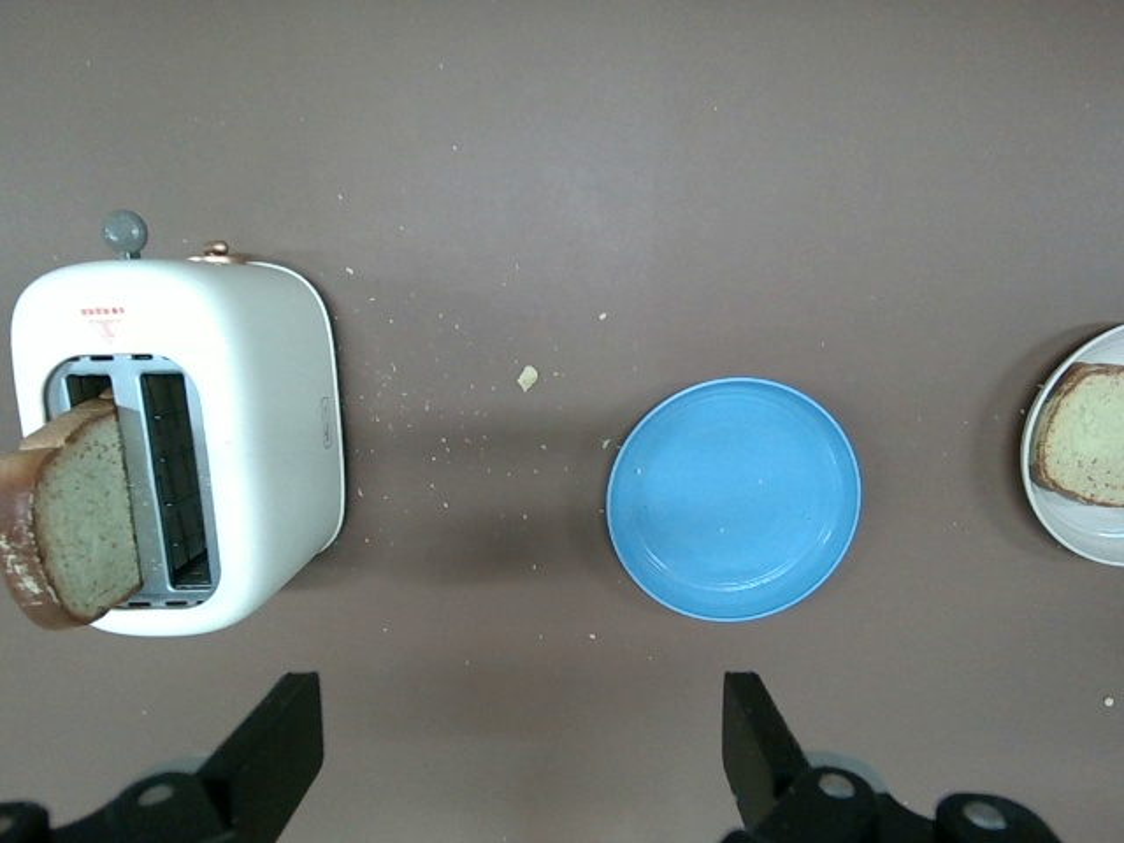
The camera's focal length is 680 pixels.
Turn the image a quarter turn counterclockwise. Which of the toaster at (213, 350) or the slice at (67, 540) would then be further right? the slice
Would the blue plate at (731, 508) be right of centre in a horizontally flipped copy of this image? no
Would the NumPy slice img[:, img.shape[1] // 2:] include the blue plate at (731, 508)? yes
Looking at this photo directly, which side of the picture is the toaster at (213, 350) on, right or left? left
